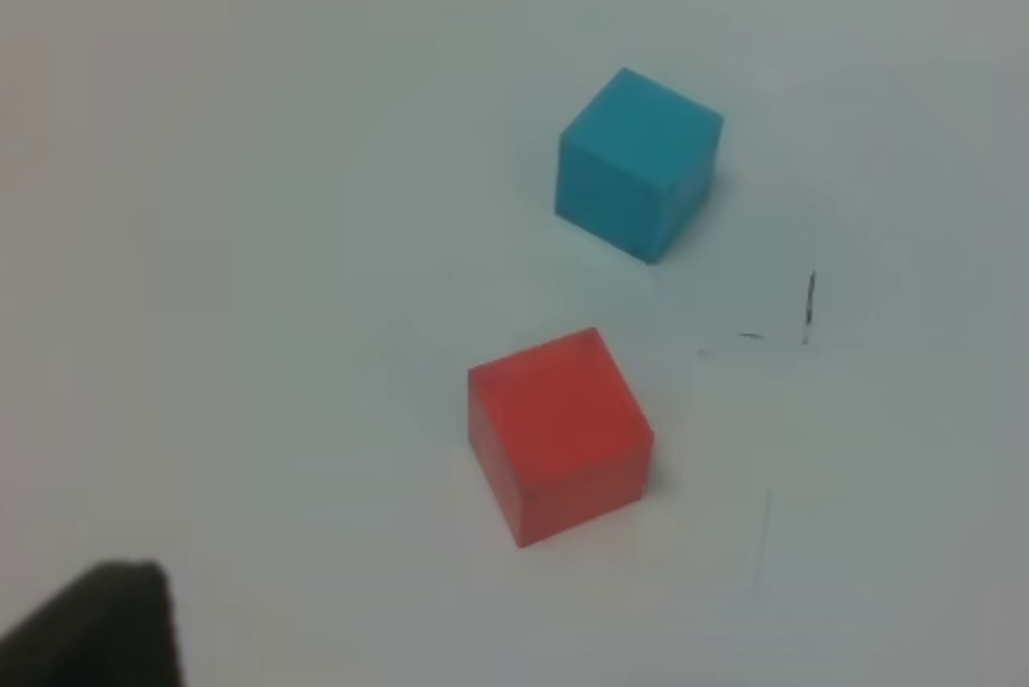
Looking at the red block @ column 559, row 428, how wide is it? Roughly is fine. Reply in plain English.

I'd estimate 5 cm.

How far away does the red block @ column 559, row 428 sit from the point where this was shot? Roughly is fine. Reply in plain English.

36 cm or so.

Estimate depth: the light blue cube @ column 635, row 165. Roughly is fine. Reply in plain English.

It's roughly 41 cm from the lens.

